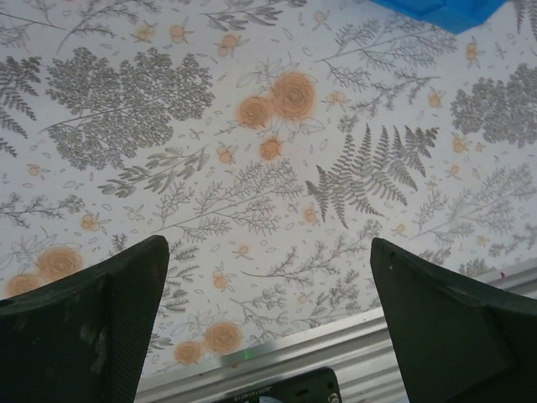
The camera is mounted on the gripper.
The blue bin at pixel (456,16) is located 0.279 metres from the end effector's fingertips.
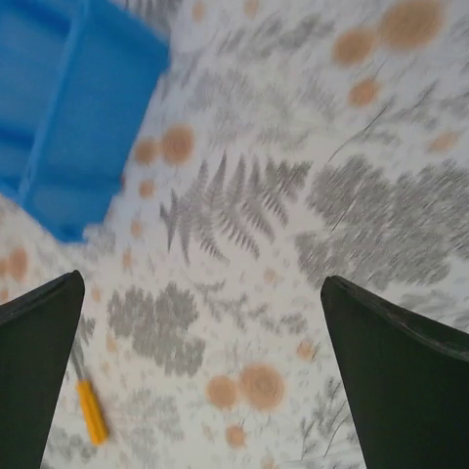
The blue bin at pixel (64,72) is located 0.241 metres from the end effector's fingertips.
